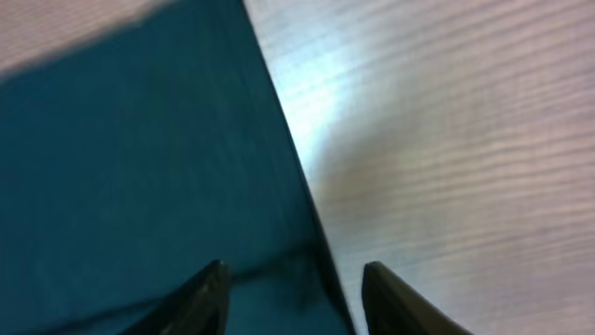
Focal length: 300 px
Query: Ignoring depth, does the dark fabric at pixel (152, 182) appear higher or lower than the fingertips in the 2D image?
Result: higher
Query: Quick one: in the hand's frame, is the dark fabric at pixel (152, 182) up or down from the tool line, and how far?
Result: down: 4.1 centimeters
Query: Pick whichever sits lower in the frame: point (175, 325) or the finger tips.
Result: point (175, 325)
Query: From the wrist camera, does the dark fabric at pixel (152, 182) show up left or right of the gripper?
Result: left
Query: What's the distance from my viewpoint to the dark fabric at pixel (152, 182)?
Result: 24.0 centimeters
